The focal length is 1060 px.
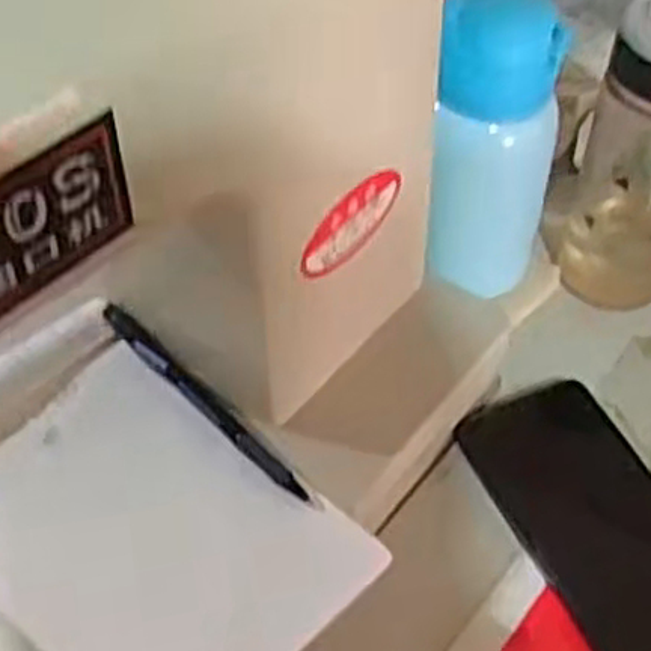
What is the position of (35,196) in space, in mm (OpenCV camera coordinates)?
(-81, -36, 308)

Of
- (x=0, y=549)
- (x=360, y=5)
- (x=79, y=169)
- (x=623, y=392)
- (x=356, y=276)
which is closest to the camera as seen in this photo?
(x=79, y=169)

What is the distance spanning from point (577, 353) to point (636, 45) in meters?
0.175

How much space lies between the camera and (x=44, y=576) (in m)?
0.437

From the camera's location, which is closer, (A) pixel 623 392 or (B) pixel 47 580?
(B) pixel 47 580

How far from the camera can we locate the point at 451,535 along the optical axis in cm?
51.2

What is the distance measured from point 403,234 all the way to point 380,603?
0.175m

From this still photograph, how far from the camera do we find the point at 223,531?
44.8 centimetres

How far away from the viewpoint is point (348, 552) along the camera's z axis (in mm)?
454

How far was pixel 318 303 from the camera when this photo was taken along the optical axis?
47.5cm

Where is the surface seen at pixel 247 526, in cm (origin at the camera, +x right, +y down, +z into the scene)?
(-3.3, 8.6, 45.1)

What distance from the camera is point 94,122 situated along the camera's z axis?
31.3 centimetres

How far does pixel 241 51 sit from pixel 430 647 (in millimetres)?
273

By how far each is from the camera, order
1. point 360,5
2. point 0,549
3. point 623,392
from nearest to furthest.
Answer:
point 360,5 → point 0,549 → point 623,392

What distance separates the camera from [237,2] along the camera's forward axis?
1.171 feet

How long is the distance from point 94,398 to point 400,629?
17.5 centimetres

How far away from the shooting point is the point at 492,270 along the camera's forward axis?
0.602m

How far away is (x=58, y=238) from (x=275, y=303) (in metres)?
0.138

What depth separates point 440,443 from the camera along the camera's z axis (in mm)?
541

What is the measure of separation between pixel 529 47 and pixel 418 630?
28.8cm

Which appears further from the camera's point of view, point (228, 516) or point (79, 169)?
point (228, 516)

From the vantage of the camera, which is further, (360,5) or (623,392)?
(623,392)

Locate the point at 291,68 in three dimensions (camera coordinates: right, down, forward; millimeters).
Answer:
(-12, -92, 387)
